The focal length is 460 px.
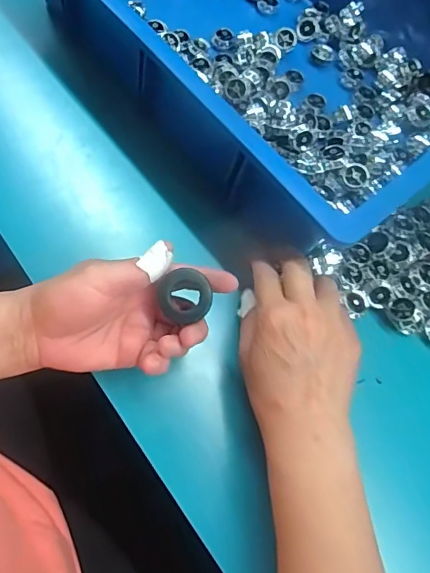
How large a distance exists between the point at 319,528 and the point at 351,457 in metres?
0.045

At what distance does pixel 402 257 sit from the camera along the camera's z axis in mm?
435

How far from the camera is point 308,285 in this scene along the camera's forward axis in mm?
351

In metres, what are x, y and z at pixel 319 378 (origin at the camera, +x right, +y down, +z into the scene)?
(0.065, 0.056, 0.331)

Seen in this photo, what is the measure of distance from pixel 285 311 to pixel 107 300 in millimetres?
125

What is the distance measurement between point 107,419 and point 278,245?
312 millimetres

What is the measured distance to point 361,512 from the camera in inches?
12.28

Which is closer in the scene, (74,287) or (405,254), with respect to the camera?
(74,287)

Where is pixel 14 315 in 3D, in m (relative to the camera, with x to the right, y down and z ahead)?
(-0.138, 0.018, 0.305)

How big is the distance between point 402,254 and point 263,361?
0.183m

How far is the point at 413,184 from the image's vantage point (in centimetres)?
35.1

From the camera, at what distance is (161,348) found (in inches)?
12.63

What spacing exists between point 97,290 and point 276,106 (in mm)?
256

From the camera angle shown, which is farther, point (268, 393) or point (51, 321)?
point (268, 393)

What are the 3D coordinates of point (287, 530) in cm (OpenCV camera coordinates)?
(4.0, 14.5, 32.0)

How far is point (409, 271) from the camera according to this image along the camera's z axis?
443 millimetres

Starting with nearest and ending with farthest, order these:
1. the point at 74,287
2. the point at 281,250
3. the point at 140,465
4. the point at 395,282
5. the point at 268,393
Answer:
the point at 74,287 < the point at 268,393 < the point at 281,250 < the point at 395,282 < the point at 140,465

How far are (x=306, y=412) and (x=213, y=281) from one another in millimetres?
103

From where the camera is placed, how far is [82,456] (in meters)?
0.546

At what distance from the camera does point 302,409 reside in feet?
1.077

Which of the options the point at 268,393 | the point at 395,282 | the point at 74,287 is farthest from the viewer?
the point at 395,282

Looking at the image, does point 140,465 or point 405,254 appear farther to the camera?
point 140,465

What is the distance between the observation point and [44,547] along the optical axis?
0.365 meters
